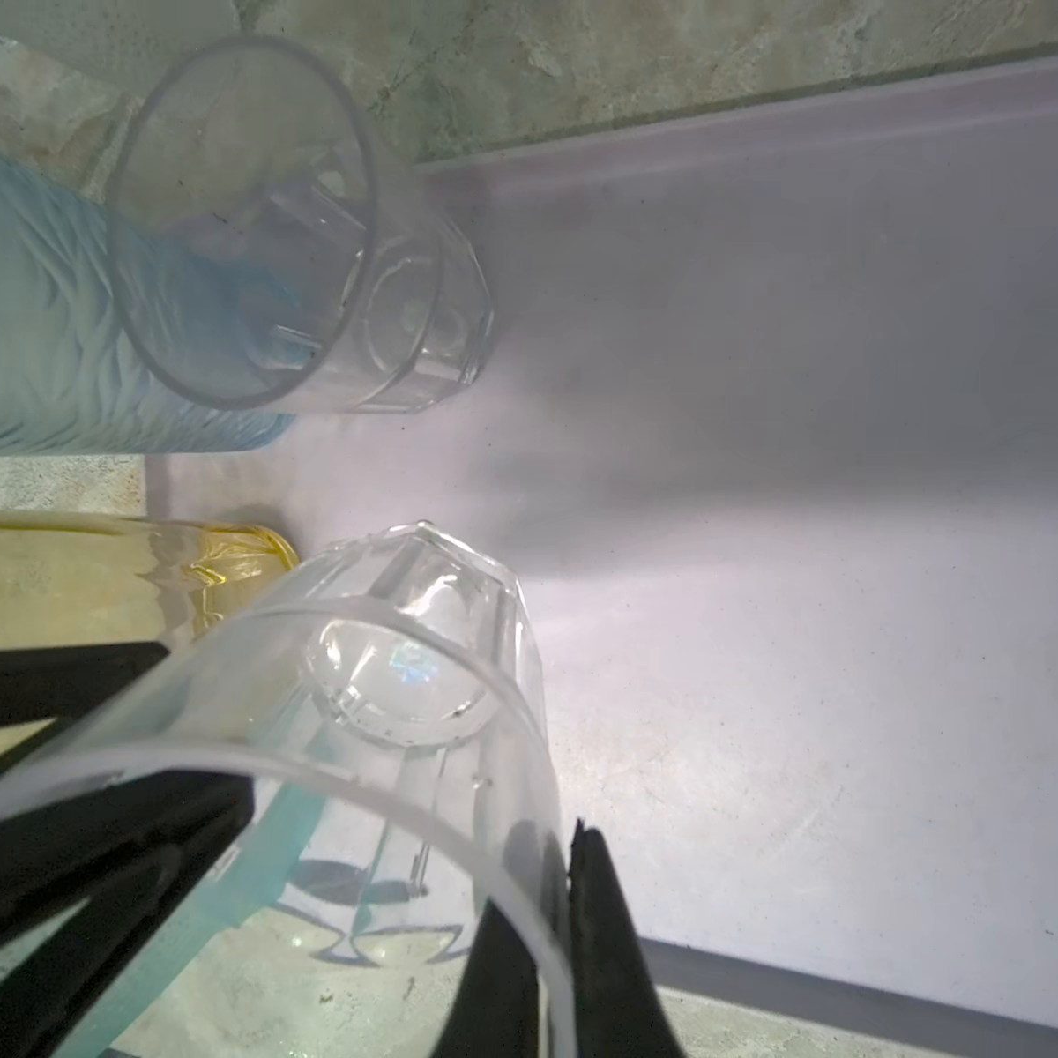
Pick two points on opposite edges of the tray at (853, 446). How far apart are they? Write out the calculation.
True span: about 27.7 cm
Opposite edges: (676, 985), (732, 112)
Span in the image = sqrt((732 - 676)^2 + (985 - 112)^2) = 875 px
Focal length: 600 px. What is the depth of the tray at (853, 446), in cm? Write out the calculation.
Depth = focal length * true span / span in the image = 600 * 27.7 / 875 = 19.0 cm
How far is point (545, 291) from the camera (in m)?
0.214
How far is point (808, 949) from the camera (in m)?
0.199
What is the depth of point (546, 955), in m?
0.070
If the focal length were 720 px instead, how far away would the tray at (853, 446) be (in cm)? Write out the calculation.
Depth = focal length * true span / span in the image = 720 * 27.7 / 875 = 22.8 cm
